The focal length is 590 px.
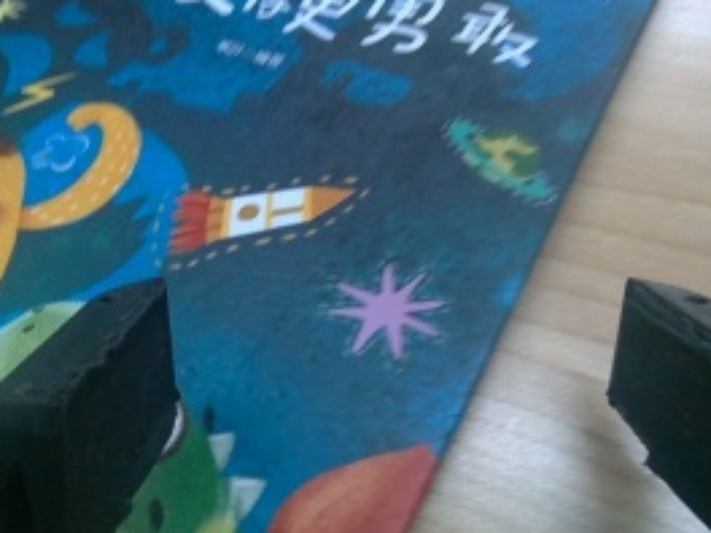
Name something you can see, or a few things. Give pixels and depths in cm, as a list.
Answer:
- book (311, 157): 14.0 cm

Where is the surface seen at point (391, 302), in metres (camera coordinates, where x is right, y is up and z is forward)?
(0.007, -0.007, 0.116)

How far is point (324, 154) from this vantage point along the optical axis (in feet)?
0.458

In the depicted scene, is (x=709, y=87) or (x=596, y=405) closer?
(x=596, y=405)

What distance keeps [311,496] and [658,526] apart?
0.059m

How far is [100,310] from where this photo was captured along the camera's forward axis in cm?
7.3

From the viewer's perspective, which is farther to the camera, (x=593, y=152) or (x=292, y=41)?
(x=292, y=41)

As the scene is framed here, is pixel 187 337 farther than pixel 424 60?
No

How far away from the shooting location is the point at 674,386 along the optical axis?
7.8 centimetres

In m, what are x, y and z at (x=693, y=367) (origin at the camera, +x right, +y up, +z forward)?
(0.042, -0.013, 0.074)

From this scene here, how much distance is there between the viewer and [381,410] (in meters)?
0.104

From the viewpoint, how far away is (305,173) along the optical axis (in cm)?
13.7

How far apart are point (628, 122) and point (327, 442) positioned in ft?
0.360

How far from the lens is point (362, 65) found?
15.5cm

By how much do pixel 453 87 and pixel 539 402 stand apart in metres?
0.079

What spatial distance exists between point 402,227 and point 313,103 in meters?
0.046

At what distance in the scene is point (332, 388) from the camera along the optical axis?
0.352 feet

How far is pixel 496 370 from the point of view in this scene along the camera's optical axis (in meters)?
0.118
